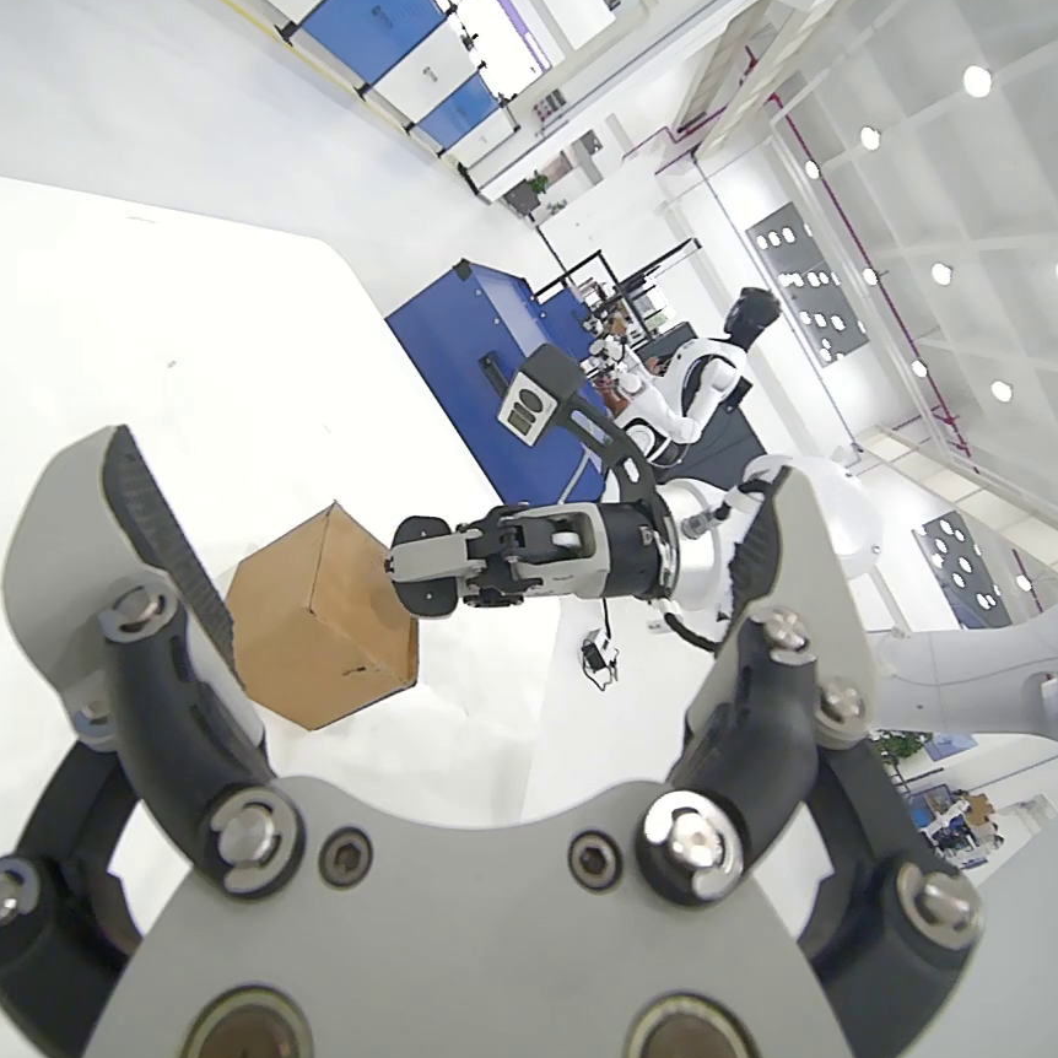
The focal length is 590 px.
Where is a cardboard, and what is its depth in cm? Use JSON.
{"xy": [322, 631], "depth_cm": 29.0}
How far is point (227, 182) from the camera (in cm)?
219.0
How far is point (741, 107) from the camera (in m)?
5.987
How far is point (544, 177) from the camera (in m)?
6.582
